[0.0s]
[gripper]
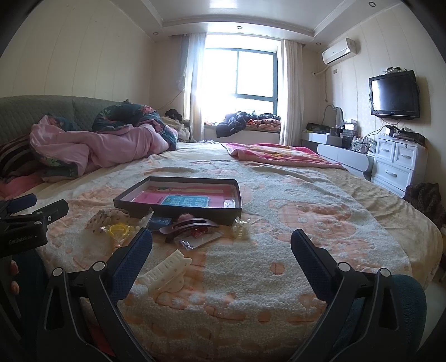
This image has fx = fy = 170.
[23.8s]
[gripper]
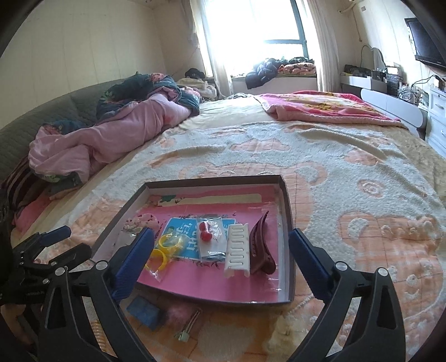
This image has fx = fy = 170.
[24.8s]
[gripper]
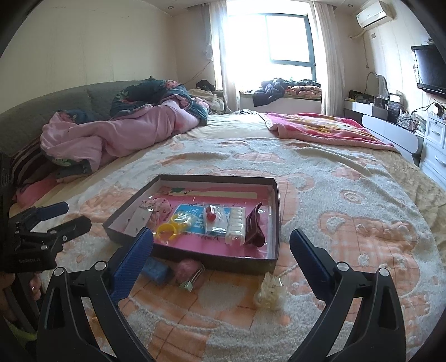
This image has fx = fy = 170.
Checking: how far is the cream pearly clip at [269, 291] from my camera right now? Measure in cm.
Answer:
16 cm
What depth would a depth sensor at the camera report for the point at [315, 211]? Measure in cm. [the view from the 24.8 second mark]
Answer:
31 cm
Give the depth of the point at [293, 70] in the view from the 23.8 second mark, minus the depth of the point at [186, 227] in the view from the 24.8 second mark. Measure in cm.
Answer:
178 cm
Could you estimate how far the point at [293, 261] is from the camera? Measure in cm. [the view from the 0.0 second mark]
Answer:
24 cm
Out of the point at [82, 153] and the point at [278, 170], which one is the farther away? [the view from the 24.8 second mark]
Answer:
the point at [82, 153]
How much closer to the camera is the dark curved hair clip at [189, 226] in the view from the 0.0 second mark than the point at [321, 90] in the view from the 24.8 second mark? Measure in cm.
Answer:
188 cm
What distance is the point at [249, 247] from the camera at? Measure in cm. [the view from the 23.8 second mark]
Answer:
19 cm
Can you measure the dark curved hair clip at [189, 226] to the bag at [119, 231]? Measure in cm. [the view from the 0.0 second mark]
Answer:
13 cm
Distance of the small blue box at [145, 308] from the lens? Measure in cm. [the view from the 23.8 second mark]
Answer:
14 cm
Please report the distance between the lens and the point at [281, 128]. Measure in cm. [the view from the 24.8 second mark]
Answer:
75 cm
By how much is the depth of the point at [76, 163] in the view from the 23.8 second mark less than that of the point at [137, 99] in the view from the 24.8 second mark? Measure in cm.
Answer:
58 cm
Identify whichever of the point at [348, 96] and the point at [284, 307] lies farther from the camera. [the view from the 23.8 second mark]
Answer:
the point at [348, 96]
